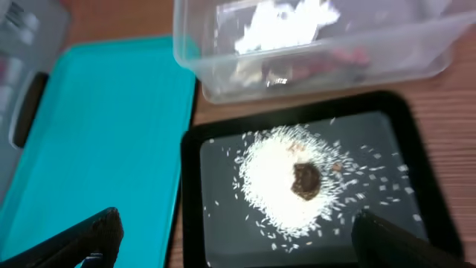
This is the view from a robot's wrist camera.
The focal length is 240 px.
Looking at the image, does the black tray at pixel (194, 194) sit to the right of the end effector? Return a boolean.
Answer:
False
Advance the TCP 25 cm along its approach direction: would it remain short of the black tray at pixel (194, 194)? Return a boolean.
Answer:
False
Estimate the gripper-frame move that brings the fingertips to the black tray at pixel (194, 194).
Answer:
Left: 5.5 cm, down: 13.4 cm, forward: 18.2 cm
